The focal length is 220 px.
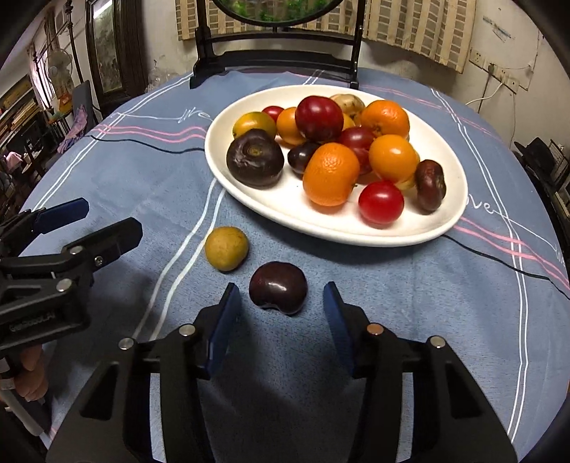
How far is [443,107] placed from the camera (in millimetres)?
316

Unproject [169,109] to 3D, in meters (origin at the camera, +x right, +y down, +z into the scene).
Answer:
(-0.195, -0.212, 0.297)

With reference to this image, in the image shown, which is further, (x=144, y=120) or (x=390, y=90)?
(x=390, y=90)

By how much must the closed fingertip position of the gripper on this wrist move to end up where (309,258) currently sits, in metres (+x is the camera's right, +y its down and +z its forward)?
(0.017, -0.020, 0.012)

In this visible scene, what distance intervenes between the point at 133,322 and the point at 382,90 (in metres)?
0.518

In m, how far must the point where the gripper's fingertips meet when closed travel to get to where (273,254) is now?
0.026

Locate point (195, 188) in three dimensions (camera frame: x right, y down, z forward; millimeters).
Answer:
(-75, -38, 176)

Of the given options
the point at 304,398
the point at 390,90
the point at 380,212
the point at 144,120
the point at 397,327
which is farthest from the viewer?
the point at 390,90

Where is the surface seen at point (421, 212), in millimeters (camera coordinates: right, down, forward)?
(116, -17, 155)

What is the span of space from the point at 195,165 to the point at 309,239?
12.7 cm

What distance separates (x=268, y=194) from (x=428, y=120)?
31.7 centimetres

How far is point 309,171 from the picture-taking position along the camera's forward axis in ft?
0.454

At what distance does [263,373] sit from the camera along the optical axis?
0.332ft

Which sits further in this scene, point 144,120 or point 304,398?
point 144,120

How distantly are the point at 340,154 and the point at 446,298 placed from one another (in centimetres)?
12.7

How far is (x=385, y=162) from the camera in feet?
0.430

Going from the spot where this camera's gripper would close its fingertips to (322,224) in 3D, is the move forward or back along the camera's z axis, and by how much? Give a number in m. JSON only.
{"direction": "forward", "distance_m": 0.022}

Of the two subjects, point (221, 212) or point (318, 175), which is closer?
point (318, 175)

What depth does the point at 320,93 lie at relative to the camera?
0.251 metres

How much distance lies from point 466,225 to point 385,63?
3.305ft

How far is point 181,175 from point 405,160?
191 millimetres

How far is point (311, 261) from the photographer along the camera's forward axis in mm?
140

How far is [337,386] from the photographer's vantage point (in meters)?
0.095

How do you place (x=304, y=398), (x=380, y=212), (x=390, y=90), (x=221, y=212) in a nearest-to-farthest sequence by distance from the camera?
(x=304, y=398)
(x=380, y=212)
(x=221, y=212)
(x=390, y=90)

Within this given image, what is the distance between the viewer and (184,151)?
20.8 cm

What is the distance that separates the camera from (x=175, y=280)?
0.132m

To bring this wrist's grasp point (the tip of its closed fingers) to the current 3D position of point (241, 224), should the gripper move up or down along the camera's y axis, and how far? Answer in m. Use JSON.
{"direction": "up", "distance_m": 0.042}
